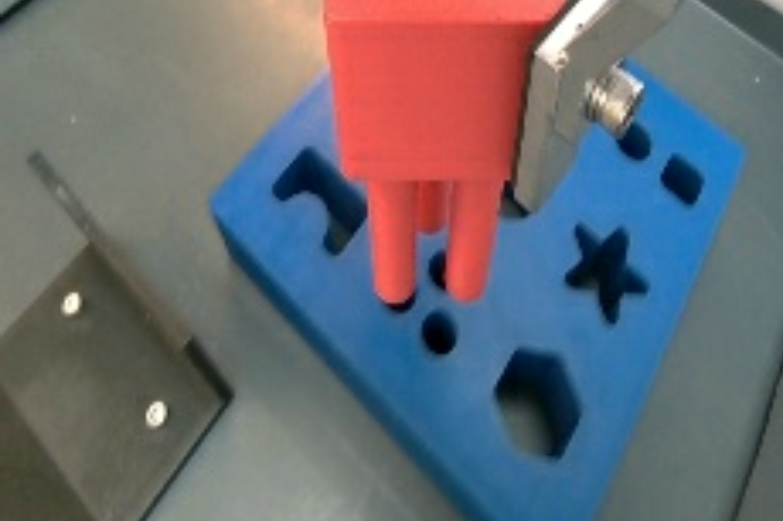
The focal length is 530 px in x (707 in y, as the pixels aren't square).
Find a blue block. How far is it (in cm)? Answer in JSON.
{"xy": [522, 403], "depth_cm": 30.4}
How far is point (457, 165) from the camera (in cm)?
13.7
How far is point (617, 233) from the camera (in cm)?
30.0
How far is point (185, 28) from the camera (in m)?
0.396
